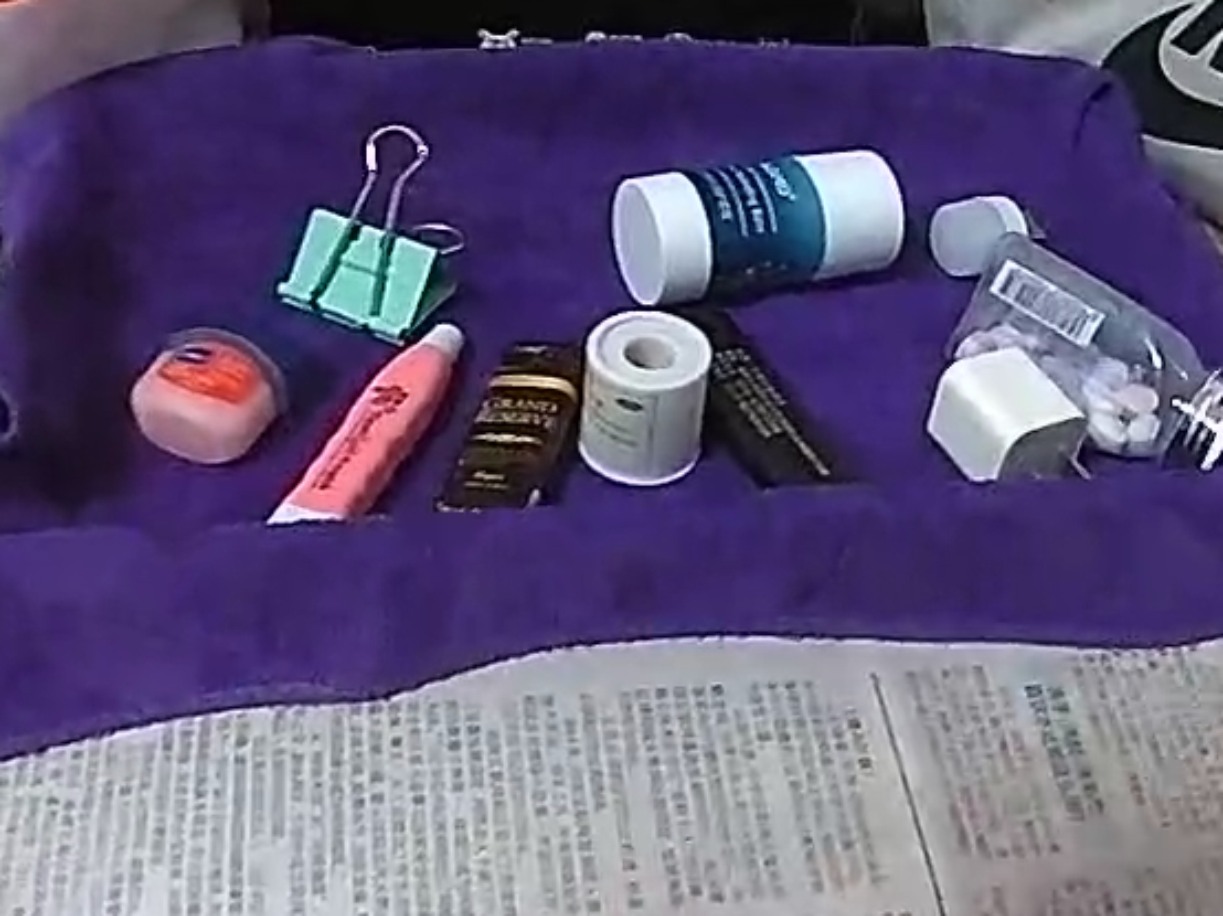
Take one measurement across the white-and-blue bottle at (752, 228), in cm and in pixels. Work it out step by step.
Real size: about 8.3 cm
Opposite edges: (611, 247), (905, 208)
Apparent size = sqrt((905 - 611)^2 + (247 - 208)^2) = 297 px
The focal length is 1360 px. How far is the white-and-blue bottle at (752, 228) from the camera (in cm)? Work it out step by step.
Depth = focal length * real size / apparent size = 1360 * 8.3 / 297 = 38.0 cm
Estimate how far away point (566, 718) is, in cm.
27.9
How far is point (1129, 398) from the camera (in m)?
0.327
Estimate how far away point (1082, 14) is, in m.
0.416
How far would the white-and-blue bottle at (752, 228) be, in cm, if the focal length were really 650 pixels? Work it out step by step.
Depth = focal length * real size / apparent size = 650 * 8.3 / 297 = 18.2 cm
